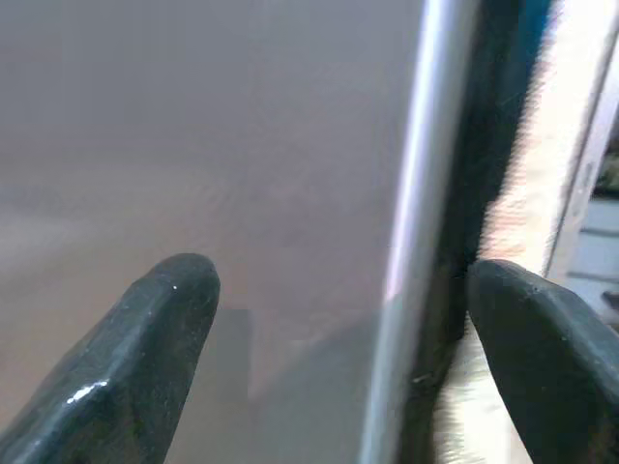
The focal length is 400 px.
<question>How far from the camera would you say the spot at pixel (270, 126) is, in cm?</question>
<answer>12.1 cm</answer>
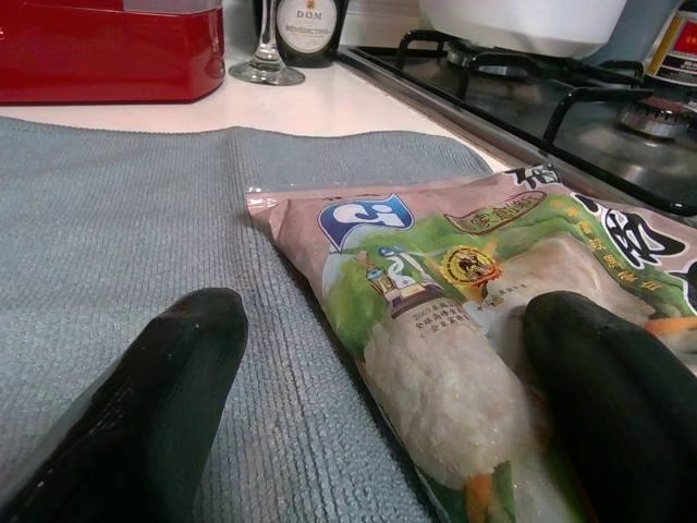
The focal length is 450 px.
<question>How far from the camera would you say the spot at pixel (332, 263) is, in cm?</question>
<answer>12.1 cm</answer>
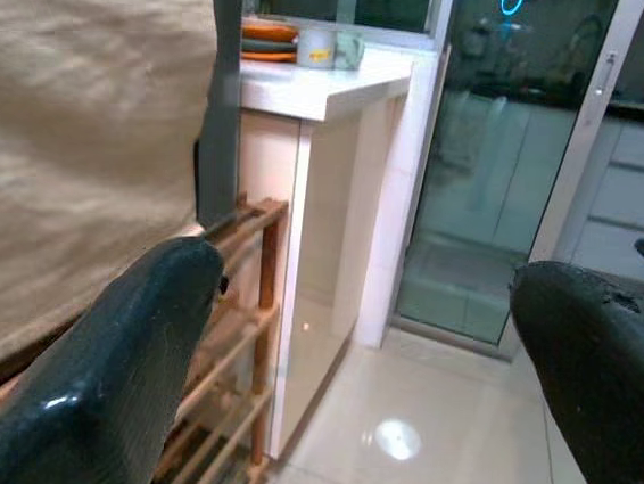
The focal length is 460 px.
<question>How far from the camera would you say the spot at pixel (300, 334) is, in cm?</question>
<answer>83.8 cm</answer>
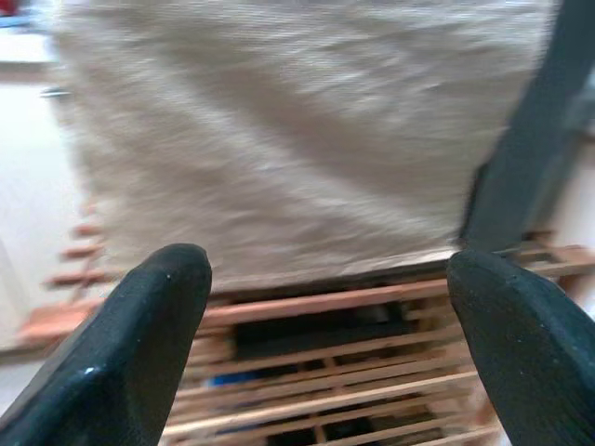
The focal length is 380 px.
<question>How far from the camera would you say the spot at pixel (337, 296) is, in cm?</question>
<answer>37.2 cm</answer>
